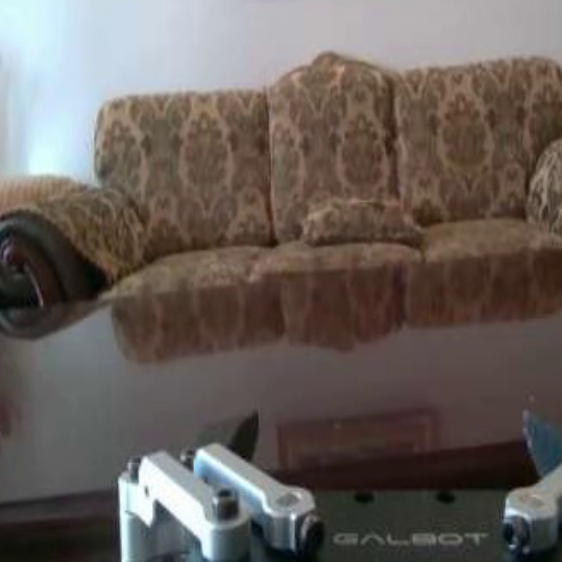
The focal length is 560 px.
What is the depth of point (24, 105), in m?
2.630
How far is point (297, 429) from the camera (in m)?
0.701
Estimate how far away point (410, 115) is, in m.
2.400
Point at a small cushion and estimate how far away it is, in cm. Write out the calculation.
Pixel: (341, 220)
Endpoints: (306, 221), (415, 223)
Size in pixels = √((415 − 306)² + (223 − 221)²) = 109 px
Physical size ≈ 38.7 cm
Distance from the camera = focal length × physical size ÷ size in pixels = 560 × 38.7 ÷ 109 = 198.8 cm
